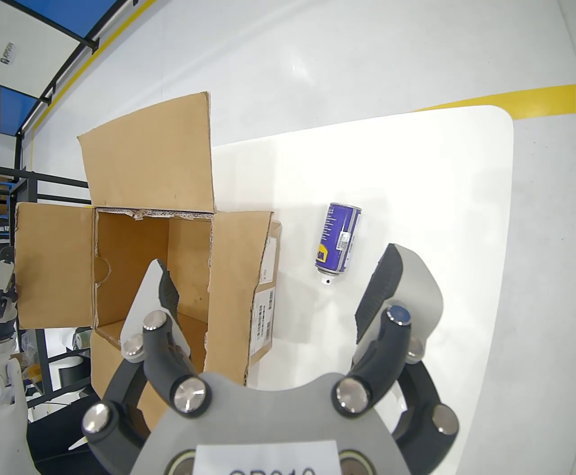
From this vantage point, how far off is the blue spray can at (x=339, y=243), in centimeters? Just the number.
29.1
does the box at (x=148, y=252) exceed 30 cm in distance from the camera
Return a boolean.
True
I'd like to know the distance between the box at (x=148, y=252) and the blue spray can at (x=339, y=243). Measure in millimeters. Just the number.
418
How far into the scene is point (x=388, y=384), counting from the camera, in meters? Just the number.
0.065
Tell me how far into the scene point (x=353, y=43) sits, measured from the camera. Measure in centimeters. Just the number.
91.2
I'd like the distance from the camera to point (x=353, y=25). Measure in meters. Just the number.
0.911
